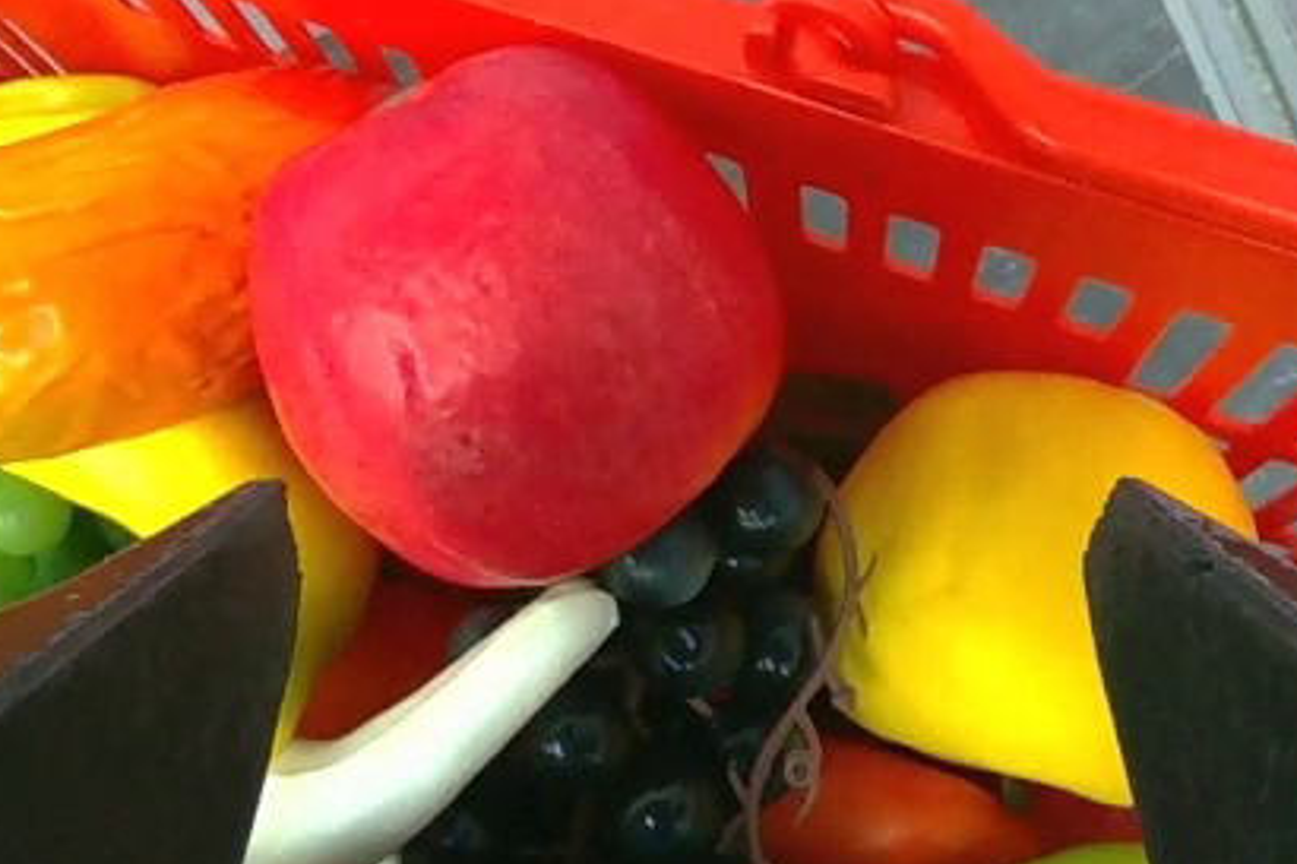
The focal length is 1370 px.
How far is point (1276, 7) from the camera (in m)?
0.465
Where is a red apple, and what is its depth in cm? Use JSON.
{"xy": [520, 318], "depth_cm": 17.4}
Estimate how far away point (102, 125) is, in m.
0.226
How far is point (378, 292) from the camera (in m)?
0.174
